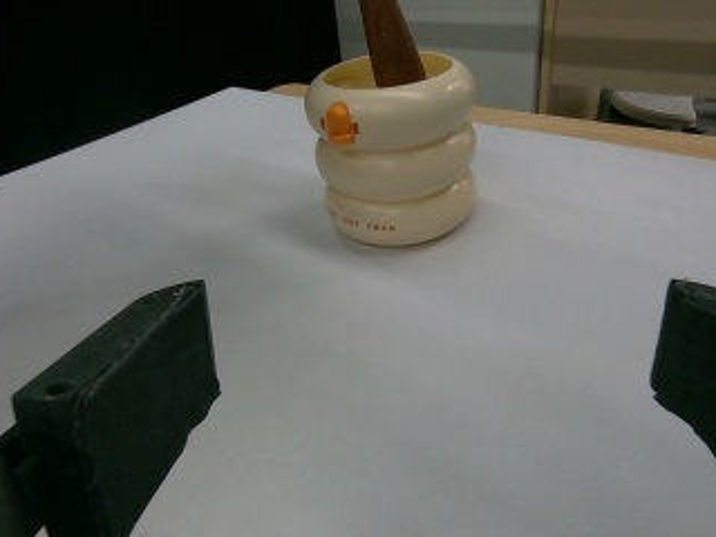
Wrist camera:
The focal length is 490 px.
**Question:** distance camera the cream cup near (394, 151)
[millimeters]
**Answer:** Close to 274 mm.

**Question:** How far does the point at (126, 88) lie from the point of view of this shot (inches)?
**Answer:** 46.7 in from the camera.

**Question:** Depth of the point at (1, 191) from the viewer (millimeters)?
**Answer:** 484 mm from the camera.

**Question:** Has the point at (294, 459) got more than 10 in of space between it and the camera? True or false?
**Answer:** false

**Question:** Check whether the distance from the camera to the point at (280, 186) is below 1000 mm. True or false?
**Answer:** true

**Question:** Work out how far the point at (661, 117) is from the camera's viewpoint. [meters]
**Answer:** Somewhere near 1.647 m.

